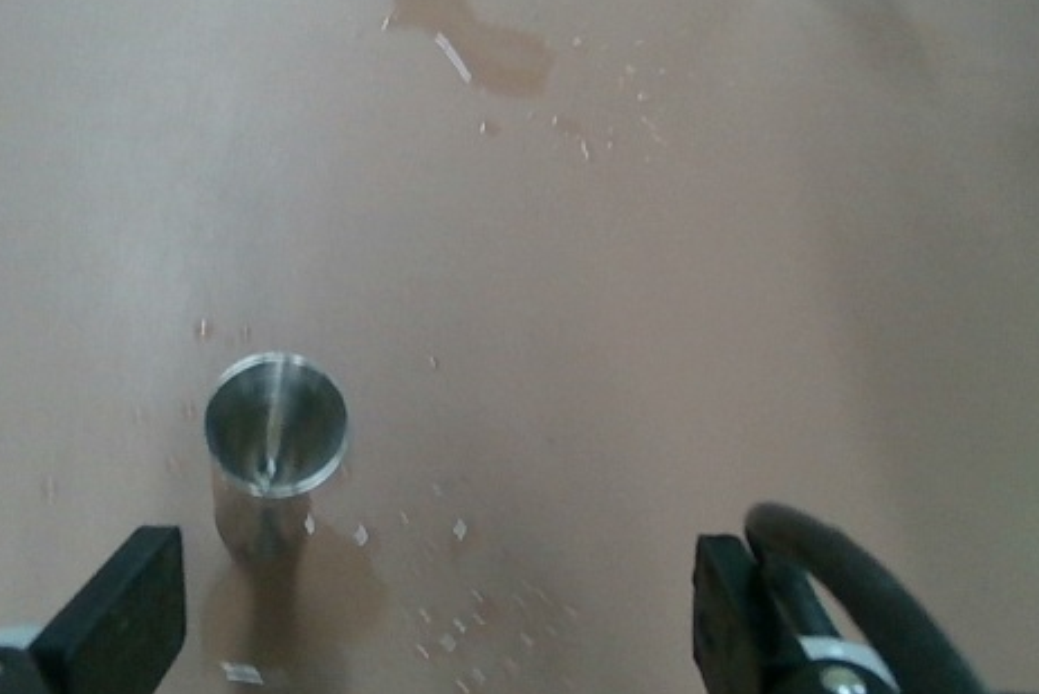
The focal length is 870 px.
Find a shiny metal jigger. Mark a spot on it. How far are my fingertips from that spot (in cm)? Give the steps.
Where the fingertips would meet: pixel (439, 576), depth ≈ 16.4 cm
Shiny metal jigger: pixel (274, 418), depth ≈ 30.0 cm
Ahead = object depth − fingertip depth = 30.0 − 16.4 = 13.6 cm
Right of the fingertips ≈ -6.5 cm
Down from the fingertips ≈ -0.3 cm
Distance = √(ahead² + right² + down²) = √(13.6² + (-6.5)² + (-0.3)²) = 15.1 cm
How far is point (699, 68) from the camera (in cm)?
60.9
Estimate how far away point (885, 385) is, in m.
0.513
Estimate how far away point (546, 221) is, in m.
0.508
